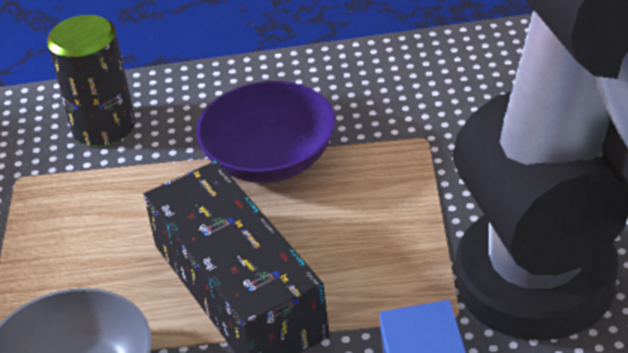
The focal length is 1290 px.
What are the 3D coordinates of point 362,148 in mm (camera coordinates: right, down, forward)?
(48, -27, 1276)

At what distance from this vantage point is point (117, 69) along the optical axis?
1.269 m

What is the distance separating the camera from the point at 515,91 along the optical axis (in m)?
0.990

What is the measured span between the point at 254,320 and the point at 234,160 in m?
0.271

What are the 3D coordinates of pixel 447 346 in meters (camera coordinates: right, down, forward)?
(0.104, 0.132, 1.012)

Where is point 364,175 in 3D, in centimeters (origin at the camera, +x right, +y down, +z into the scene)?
(4.8, -0.1, 124.6)

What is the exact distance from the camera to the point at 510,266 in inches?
42.21

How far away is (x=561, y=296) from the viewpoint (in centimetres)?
106.8

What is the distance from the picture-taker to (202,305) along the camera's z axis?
3.711 feet

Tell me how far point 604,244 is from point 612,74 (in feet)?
0.578

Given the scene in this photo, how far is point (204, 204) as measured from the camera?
1.136 m

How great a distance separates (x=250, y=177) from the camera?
1.208m

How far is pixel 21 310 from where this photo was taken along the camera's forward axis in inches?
43.60

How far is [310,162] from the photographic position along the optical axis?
121.4 centimetres
